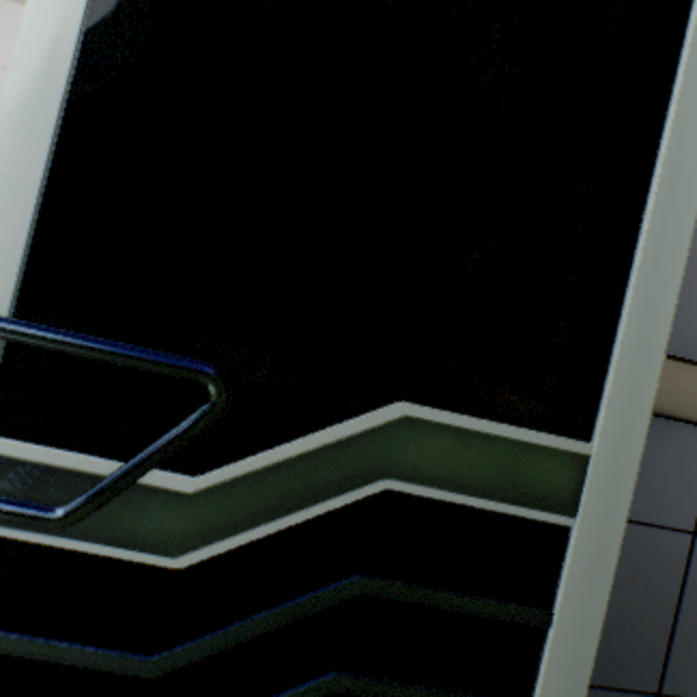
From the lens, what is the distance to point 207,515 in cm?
101

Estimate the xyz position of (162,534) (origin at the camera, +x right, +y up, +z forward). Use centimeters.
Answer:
(-26, -25, 100)

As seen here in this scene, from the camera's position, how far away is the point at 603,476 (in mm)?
1072

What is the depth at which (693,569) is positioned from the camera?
2.16 meters

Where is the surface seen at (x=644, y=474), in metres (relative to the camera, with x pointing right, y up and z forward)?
(0.87, -0.35, 2.08)

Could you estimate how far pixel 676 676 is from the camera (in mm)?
2196

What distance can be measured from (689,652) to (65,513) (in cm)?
203

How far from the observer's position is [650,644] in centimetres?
216

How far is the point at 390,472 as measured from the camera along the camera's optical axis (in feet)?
3.39

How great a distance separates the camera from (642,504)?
82.4 inches

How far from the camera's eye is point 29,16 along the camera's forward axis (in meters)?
0.88

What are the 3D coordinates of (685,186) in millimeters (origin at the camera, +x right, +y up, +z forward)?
(515, 255, 1035)

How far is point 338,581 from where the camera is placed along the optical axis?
1055mm

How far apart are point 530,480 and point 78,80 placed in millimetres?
875
